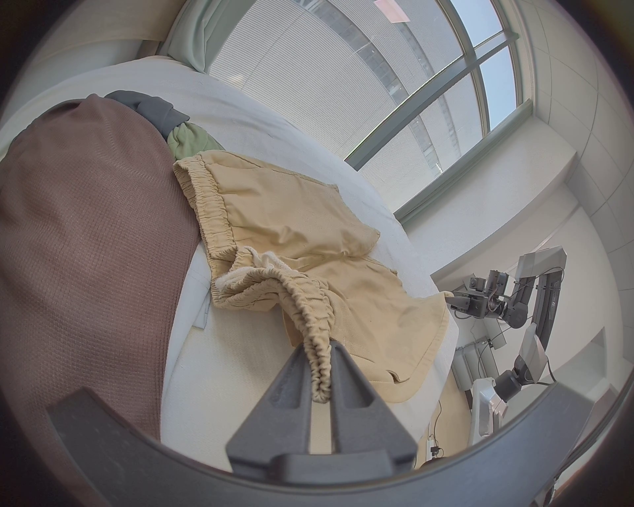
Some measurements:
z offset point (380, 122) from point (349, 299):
92 cm
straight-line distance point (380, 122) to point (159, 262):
168 cm
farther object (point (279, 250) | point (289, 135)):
Point (289, 135)
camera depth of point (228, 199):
16 cm
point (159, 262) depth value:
10 cm
